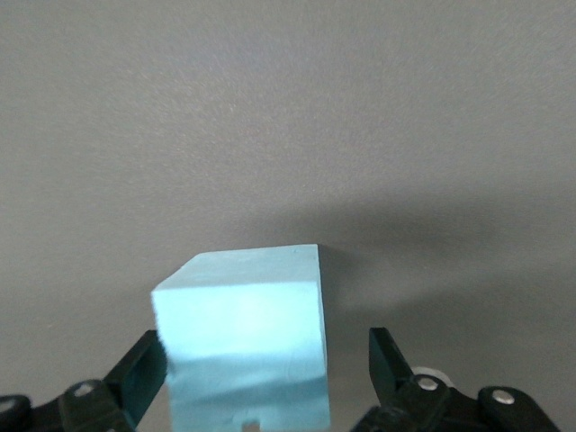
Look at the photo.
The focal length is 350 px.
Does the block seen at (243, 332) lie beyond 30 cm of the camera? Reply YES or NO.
NO

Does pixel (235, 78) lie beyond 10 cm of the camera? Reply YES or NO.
YES

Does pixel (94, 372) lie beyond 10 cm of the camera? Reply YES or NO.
YES

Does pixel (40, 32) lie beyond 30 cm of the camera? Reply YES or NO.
NO

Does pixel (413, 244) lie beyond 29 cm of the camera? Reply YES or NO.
NO

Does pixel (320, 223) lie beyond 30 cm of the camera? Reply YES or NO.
NO

